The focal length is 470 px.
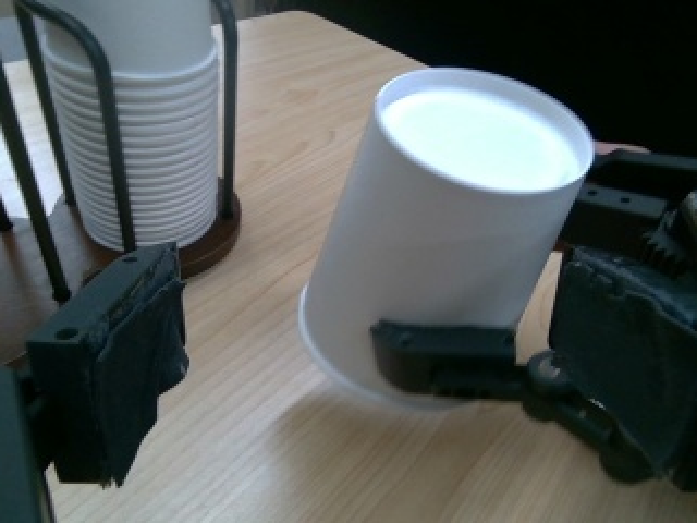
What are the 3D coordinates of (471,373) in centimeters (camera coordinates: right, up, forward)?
(3.3, -3.0, 12.8)

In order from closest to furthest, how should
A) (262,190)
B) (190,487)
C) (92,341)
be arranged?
(92,341)
(190,487)
(262,190)

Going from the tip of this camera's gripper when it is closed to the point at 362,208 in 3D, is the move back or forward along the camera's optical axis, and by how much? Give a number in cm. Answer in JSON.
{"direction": "forward", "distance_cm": 2.6}

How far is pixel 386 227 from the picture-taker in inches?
5.26

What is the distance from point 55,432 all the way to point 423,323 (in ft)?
0.333

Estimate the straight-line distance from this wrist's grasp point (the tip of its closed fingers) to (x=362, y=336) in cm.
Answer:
4.6

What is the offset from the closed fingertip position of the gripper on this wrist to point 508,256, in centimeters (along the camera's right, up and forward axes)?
(4.0, 0.8, 1.8)

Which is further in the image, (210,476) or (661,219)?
(210,476)

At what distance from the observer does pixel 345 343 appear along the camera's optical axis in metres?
0.161

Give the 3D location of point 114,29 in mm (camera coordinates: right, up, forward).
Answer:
(-89, 88, 172)

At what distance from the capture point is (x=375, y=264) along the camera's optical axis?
0.464 ft

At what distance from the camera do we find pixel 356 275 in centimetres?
14.9

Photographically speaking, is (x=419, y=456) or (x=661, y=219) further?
(x=419, y=456)

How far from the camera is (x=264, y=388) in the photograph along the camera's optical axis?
0.712 ft

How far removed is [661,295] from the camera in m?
0.077

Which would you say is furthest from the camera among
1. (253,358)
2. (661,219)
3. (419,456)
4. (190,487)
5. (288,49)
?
(288,49)

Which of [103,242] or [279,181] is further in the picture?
[279,181]

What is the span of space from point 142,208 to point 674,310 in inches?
8.49

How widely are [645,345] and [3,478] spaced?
0.090m

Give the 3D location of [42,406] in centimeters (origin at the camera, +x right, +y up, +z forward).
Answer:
(-4.3, -2.0, 6.3)

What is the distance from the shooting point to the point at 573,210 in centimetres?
16.6

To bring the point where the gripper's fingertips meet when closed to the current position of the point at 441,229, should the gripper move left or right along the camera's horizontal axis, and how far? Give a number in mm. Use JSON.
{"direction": "right", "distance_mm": 21}

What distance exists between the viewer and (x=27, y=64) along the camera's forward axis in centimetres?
39.6

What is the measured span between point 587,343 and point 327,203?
249mm

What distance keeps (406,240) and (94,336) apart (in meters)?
0.086

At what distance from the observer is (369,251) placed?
141 millimetres

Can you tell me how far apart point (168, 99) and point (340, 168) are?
0.180m
